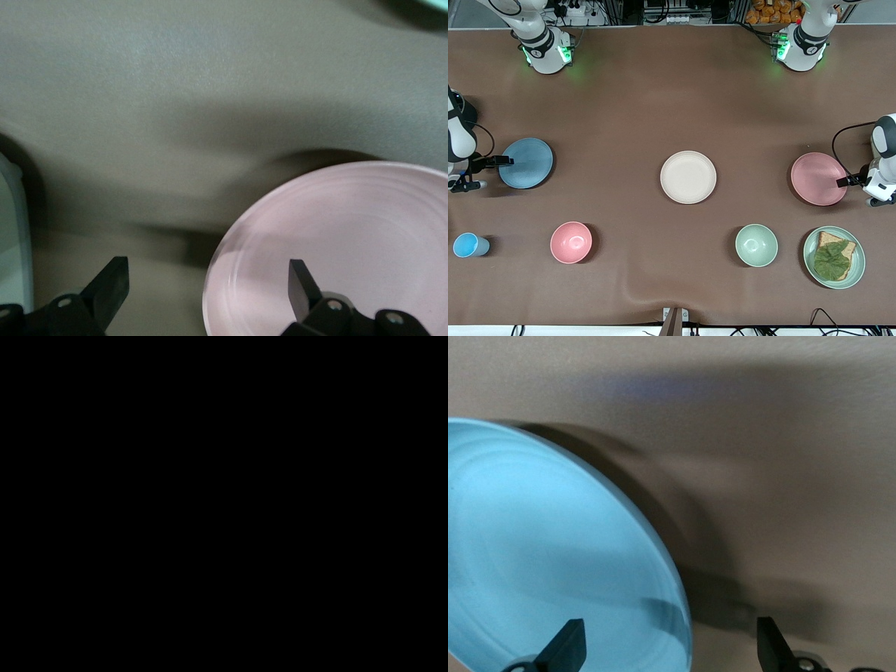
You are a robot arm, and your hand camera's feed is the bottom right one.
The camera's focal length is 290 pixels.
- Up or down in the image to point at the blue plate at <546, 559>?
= up
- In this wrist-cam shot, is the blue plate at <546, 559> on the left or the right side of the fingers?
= left
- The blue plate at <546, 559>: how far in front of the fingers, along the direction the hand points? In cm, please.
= 1.8
